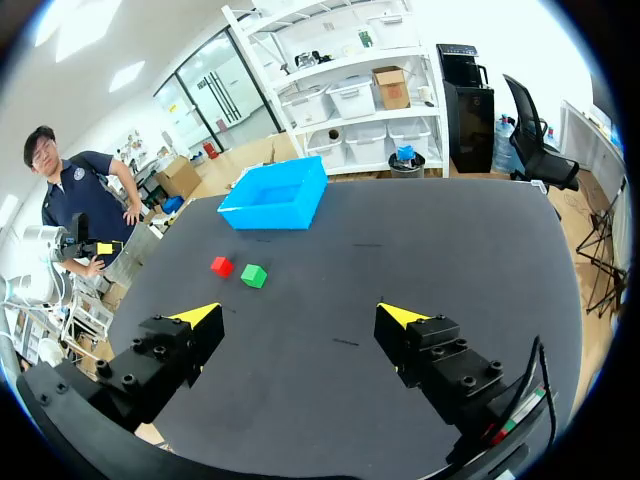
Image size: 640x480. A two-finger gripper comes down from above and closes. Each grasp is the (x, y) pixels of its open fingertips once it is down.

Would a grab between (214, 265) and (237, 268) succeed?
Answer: Yes

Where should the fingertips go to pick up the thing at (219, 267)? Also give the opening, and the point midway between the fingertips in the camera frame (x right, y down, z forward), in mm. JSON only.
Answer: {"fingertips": [[215, 278], [233, 258]], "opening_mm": 58, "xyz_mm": [-178, 75, 423]}

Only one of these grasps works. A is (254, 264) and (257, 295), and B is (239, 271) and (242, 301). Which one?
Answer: A

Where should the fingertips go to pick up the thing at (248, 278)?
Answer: [[257, 262], [262, 292]]

